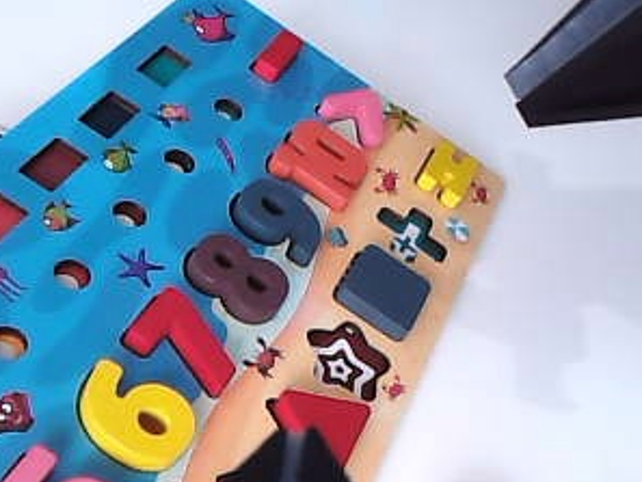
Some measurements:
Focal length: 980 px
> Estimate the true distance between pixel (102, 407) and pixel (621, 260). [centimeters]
I get 26.8 cm.
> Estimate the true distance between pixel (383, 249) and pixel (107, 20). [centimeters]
I get 25.4 cm.
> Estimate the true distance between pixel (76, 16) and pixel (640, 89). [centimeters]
I get 36.9 cm.
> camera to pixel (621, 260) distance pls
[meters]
Pixel (621, 260) sits about 0.469 m away.
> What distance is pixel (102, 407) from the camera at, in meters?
Somewhere near 0.315 m.
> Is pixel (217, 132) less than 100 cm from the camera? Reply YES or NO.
YES
